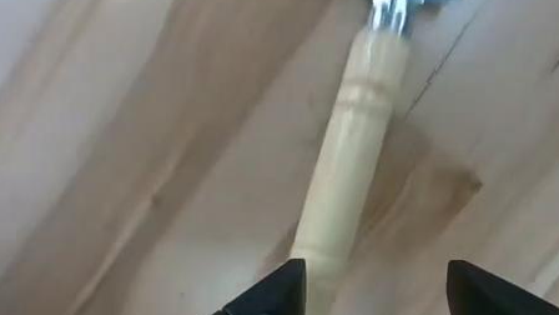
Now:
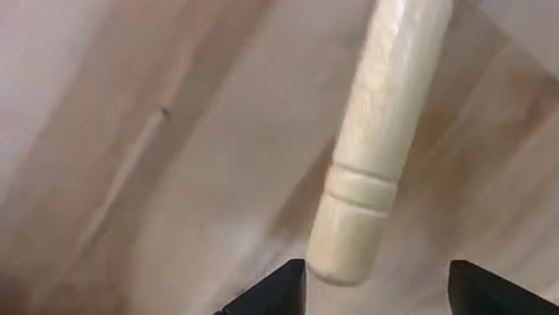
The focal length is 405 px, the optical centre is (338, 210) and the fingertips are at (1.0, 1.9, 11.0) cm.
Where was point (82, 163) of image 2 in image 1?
[79, 241]
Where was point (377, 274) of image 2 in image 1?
out of view
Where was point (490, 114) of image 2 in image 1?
[420, 202]
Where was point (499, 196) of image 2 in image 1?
[434, 266]
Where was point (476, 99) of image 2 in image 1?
[407, 191]
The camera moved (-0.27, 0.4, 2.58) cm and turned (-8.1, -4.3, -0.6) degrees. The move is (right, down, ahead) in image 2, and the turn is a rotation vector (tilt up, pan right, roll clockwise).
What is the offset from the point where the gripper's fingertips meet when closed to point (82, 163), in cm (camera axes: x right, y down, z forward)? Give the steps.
Same point in image 1: (79, 241)
Lens distortion: small
Without the rotation = (79, 241) rotated by (8.1, 4.3, 0.6) degrees = (120, 181)
Parallax in x = 120 − 82 = 38 px
Pixels from centre = 120 − 338 = -218 px
Depth = (focal length × move right − pixels from centre × move ahead) / parallax = (405 × (-0.27) − (-218) × 2.58) / 38 = (-109.35 − (-562.44)) / 38 = 453.09 / 38 = 11.9 cm
Right of the camera = (x − centre x) × depth / focal length = (82 − 338) × 11.9 / 405 = -7.5 cm
Down from the camera = (y − centre y) × depth / focal length = (163 − 210) × 11.9 / 405 = -1.4 cm
Offset = (right, down, depth) − fingertips = (-7.5, -1.4, 11.9) − (1.0, 1.9, 11.0) = (-8.5, -3.3, 0.9) cm
Would the fingertips close on that exact spot? no
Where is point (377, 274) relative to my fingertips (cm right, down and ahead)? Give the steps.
Same point in image 1: out of view, so can't triangulate
Depth by eye ≈ 13.4 cm
Right of the camera = (x − centre x) × depth / focal length = (377 − 338) × 13.4 / 405 = 1.3 cm
Down from the camera = (y − centre y) × depth / focal length = (274 − 210) × 13.4 / 405 = 2.1 cm
Offset = (right, down, depth) − fingertips = (1.3, 2.1, 13.4) − (1.0, 1.9, 11.0) = (0.3, 0.2, 2.4) cm
Would the fingertips close on that exact spot? no
